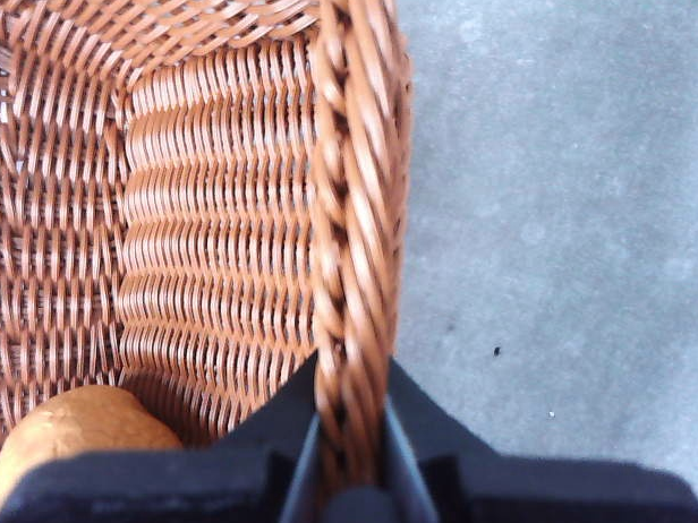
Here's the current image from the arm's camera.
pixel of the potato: (75,434)
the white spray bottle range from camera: no white spray bottle visible
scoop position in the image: not in the image
